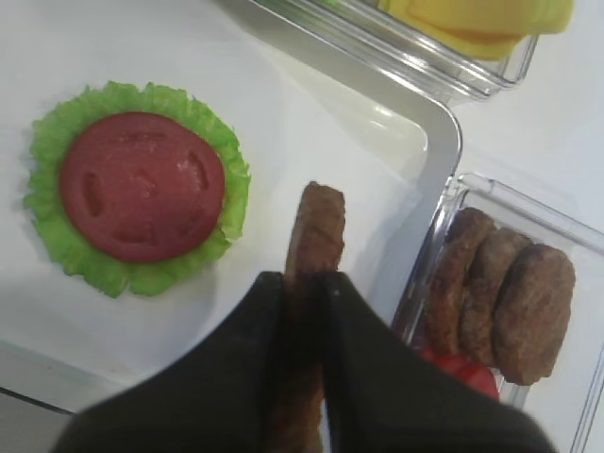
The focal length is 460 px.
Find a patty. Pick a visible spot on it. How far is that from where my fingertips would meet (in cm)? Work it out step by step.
Where the fingertips would meet: pixel (302, 306), depth: about 12.2 cm
Patty: pixel (533, 307), depth: about 27.8 cm
Ahead = object depth - fingertip depth = 27.8 - 12.2 = 15.6 cm
Right of the fingertips: about 13.8 cm
Down from the fingertips: about 3.2 cm
Straight-line distance = sqrt(ahead^2 + right^2 + down^2) = sqrt(15.6^2 + 13.8^2 + 3.2^2) = 21.1 cm
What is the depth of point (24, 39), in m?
0.266
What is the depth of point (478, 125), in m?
0.338
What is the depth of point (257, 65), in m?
0.298
